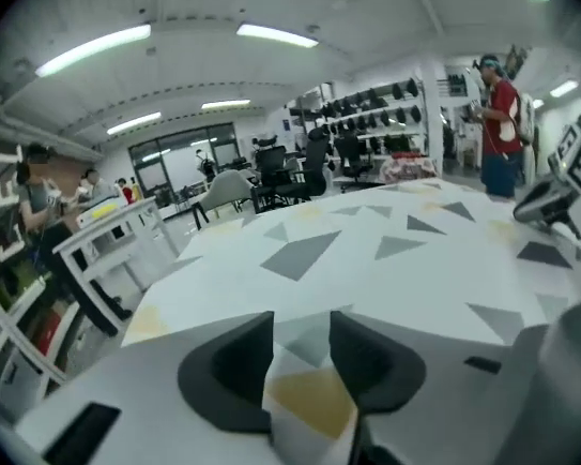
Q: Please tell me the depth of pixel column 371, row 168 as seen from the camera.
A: Roughly 278.3 cm.
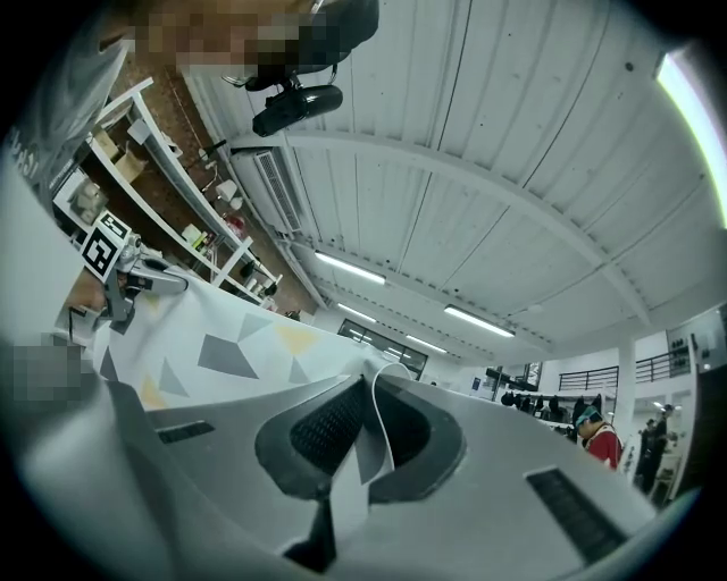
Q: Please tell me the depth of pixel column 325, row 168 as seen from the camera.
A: Roughly 159.7 cm.
